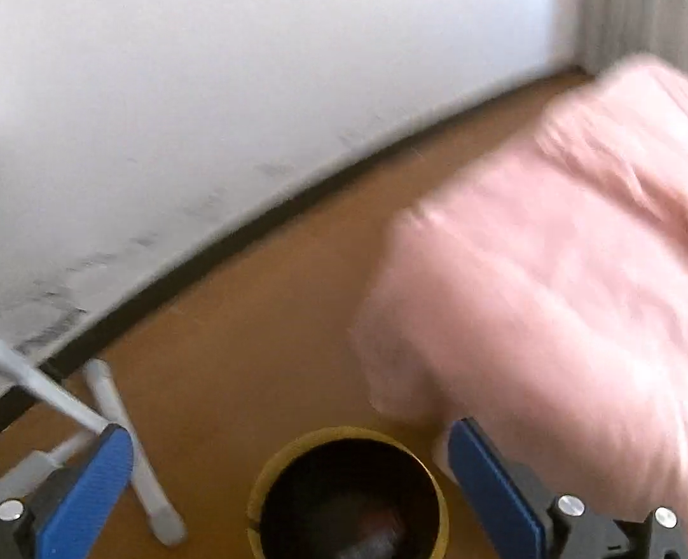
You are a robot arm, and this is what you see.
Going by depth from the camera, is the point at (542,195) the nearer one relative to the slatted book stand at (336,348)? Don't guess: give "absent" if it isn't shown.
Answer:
absent
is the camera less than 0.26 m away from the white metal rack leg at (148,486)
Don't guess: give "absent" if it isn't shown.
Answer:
No
